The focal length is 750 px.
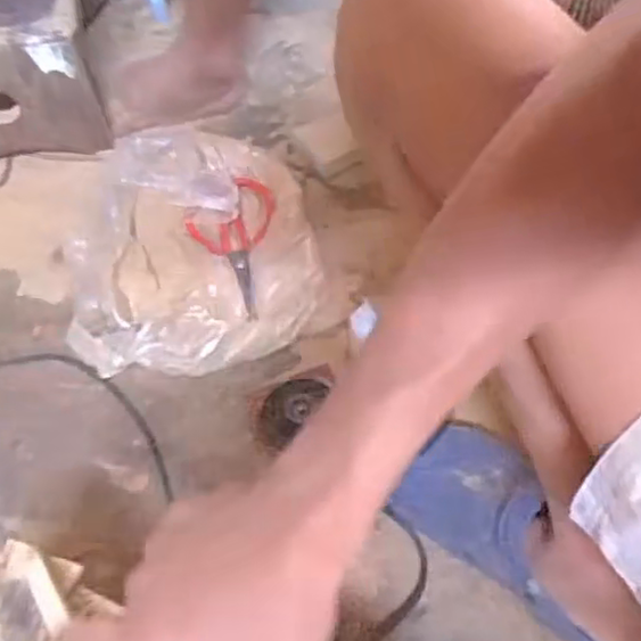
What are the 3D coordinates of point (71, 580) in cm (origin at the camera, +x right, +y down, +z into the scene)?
(-17.6, 18.3, 52.4)

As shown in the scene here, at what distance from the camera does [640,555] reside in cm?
43.7

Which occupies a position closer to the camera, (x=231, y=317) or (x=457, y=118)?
(x=457, y=118)

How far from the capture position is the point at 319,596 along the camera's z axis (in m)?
0.346

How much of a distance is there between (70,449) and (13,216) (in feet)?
0.989

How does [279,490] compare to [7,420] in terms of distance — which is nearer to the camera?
[279,490]

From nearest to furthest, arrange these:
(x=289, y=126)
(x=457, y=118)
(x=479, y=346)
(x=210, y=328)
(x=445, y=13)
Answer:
(x=479, y=346) < (x=445, y=13) < (x=457, y=118) < (x=210, y=328) < (x=289, y=126)

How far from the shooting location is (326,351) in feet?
2.628

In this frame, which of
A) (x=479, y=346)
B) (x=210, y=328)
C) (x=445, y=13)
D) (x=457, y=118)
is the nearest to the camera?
(x=479, y=346)

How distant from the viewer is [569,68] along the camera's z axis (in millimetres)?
335

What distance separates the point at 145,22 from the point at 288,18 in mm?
206

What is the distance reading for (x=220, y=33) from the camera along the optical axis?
96.5cm

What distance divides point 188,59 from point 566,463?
0.666 meters

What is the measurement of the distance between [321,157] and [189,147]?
0.539 feet

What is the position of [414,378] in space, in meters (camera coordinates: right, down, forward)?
(0.042, 0.026, 0.332)

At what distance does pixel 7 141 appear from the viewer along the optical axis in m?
0.922

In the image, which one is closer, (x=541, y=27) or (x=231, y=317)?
(x=541, y=27)

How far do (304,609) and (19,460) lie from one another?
505mm

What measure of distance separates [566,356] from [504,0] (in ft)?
0.704

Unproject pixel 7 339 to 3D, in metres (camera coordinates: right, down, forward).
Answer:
(-0.348, 0.022, 0.828)

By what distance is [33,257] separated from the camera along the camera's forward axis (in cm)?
86.4

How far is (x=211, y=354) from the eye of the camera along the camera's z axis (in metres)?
0.746

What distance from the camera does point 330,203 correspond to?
0.872 meters
